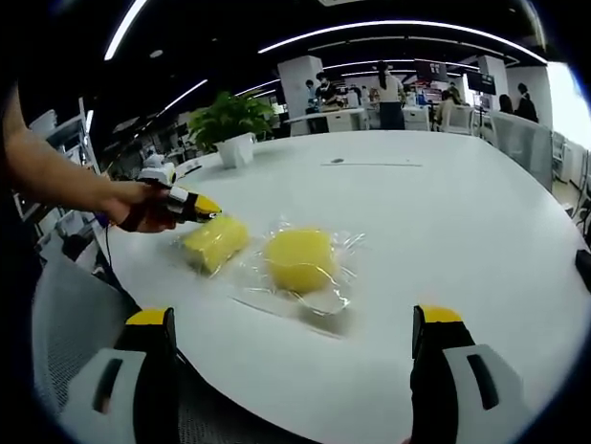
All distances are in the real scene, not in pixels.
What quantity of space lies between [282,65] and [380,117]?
396.3 cm

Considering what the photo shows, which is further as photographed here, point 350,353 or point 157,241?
point 157,241

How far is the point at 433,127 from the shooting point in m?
2.16

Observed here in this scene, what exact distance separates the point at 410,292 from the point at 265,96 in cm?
631.2

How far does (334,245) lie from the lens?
0.899ft

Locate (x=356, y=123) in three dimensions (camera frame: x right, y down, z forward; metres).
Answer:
(1.010, -1.626, 2.959)

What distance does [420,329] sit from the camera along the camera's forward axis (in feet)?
0.24

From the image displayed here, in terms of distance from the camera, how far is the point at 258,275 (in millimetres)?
256

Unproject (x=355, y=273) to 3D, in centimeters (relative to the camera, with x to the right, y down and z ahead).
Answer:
(7.0, 6.0, 22.4)

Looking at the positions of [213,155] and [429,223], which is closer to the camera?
[429,223]

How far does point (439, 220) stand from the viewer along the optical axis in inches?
10.22

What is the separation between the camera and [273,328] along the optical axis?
184 mm

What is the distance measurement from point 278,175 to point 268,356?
500 millimetres

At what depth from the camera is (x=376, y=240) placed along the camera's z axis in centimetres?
26.2

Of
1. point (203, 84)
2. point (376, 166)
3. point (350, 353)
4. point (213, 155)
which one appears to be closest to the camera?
point (350, 353)

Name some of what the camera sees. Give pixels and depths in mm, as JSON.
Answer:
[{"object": "rectangular block", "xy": [213, 242], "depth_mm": 284}, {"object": "white round table", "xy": [446, 215], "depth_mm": 264}, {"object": "potted plant", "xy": [238, 148], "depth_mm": 764}, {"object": "rounder block", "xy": [299, 260], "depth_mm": 210}]

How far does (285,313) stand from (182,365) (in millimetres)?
133

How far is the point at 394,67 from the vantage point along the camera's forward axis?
421.9cm
